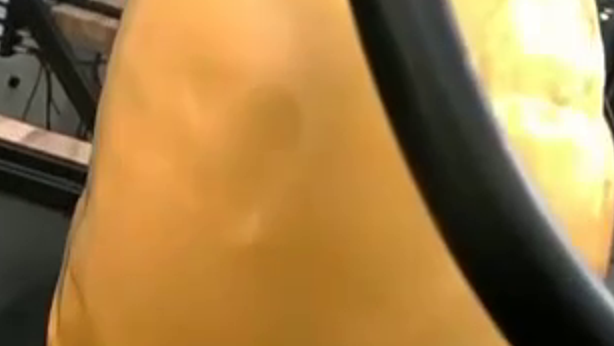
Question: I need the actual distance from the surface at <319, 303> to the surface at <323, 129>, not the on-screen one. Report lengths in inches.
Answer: 0.7

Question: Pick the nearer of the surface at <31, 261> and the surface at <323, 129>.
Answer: surface at <323, 129>

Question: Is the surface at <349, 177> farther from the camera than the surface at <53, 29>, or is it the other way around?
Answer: surface at <53, 29>

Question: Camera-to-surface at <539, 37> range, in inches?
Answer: 2.9

